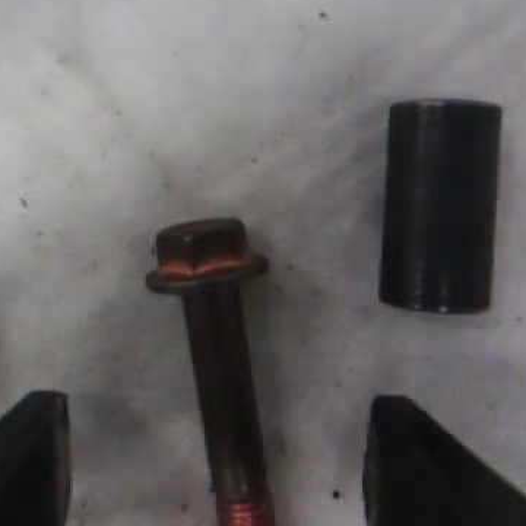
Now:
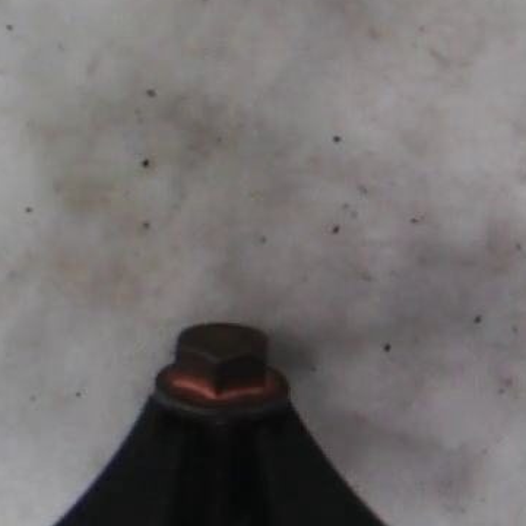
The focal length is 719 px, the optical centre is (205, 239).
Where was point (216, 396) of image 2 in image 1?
moved
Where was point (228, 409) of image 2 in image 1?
moved
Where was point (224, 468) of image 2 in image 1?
moved
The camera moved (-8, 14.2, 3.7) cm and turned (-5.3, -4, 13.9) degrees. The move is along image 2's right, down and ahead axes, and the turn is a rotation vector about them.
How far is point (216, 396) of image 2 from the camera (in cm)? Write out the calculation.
In image 1: it moved, so can't triangulate
Depth by eye ≈ 10.2 cm
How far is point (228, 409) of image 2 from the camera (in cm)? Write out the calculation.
In image 1: it moved, so can't triangulate
Depth by eye ≈ 10.0 cm
